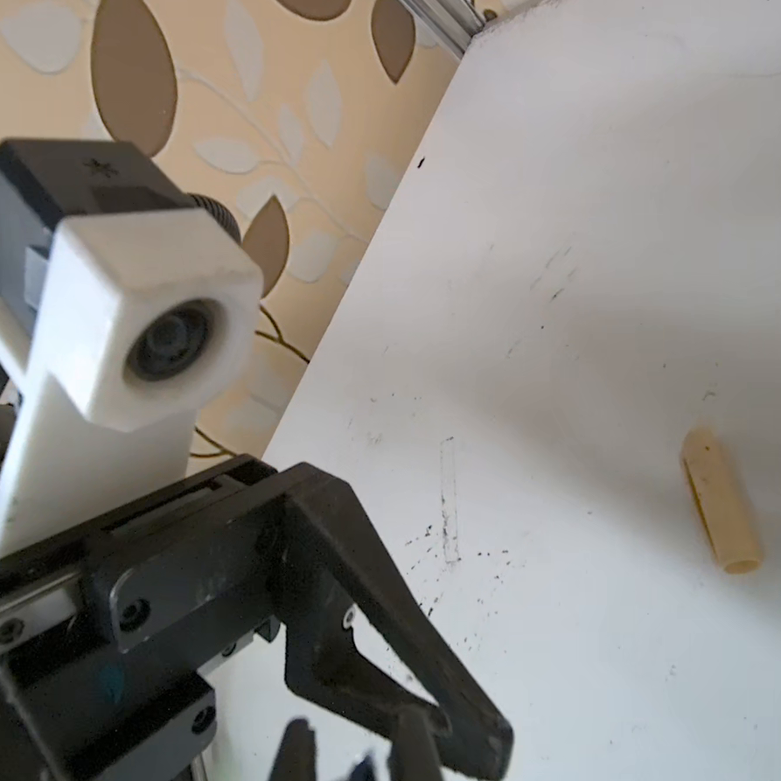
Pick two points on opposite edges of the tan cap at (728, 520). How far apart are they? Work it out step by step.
Actual span: about 5.8 cm
Endpoints: (695, 428), (747, 573)
Span in pixels = sqrt((747 - 695)^2 + (573 - 428)^2) = 154 px
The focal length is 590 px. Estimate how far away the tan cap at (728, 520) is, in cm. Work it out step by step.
Distance from the camera = focal length * actual span / span in pixels = 590 * 5.8 / 154 = 22.2 cm
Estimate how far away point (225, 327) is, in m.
0.118
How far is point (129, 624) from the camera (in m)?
0.139
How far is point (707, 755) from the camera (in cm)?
21.1
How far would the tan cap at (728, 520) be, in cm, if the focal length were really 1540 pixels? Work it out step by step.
Distance from the camera = focal length * actual span / span in pixels = 1540 * 5.8 / 154 = 58.0 cm
